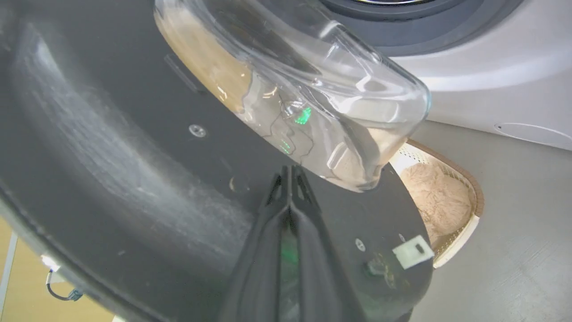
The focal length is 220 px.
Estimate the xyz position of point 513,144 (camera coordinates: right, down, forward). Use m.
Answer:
(0.488, -0.029, 0.449)

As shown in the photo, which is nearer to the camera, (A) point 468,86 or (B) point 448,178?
(A) point 468,86

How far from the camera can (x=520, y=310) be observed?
1.280ft

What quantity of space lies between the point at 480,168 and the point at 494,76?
0.975 feet

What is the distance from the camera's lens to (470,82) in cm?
30.5

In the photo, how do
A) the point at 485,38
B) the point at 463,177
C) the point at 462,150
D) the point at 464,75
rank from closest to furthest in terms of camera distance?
the point at 485,38
the point at 464,75
the point at 463,177
the point at 462,150

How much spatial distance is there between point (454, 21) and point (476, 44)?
0.046 m

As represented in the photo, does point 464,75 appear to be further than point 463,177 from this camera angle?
No

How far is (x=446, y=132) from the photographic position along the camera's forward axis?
53.6 cm

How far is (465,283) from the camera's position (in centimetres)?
46.1

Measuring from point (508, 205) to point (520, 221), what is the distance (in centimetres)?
3.6

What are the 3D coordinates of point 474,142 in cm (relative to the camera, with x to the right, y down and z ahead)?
(43.7, -3.7, 49.4)

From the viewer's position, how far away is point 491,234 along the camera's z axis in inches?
17.63

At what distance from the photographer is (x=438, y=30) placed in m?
0.255

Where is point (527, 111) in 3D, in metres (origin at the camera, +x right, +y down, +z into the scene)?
(0.364, -0.070, 0.311)

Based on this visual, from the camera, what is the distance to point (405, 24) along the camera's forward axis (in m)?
0.302

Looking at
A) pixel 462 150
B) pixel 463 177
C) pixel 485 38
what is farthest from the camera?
pixel 462 150

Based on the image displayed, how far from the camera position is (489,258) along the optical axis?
0.442 metres

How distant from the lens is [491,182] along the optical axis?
0.463 metres

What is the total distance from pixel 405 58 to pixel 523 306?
0.524m

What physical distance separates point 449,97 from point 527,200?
287mm

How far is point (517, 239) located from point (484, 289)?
12.2 cm

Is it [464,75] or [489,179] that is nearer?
[464,75]
